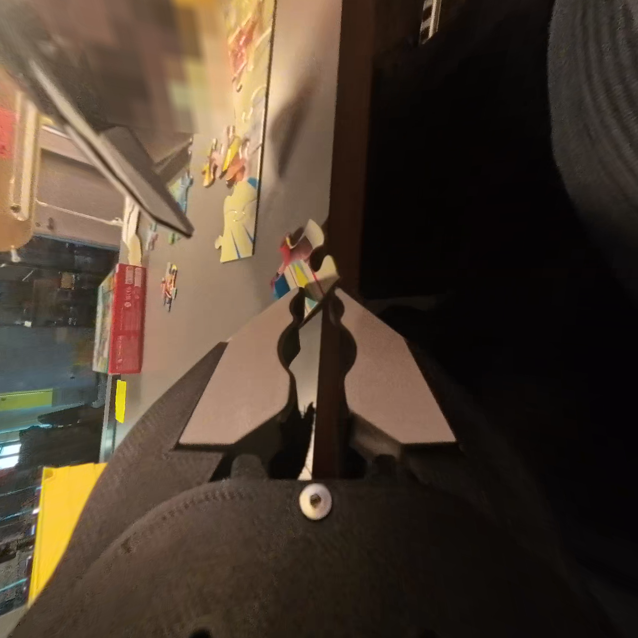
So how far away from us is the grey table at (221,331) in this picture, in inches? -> Close to 9.5 in.
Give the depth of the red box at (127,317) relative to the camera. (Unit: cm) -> Roughly 43.9 cm from the viewpoint.
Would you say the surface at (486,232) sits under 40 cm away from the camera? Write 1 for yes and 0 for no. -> 1
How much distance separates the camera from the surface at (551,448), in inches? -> It's roughly 5.6 in from the lens.
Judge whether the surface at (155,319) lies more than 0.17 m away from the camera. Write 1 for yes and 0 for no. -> 1
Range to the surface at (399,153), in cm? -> The camera is 17.2 cm from the surface at (399,153).
